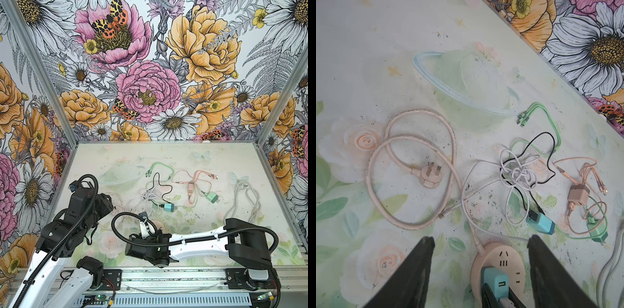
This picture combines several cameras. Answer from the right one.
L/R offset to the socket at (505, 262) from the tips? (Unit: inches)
Right 1.8in.
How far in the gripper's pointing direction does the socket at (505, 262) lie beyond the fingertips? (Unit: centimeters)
13.2cm.
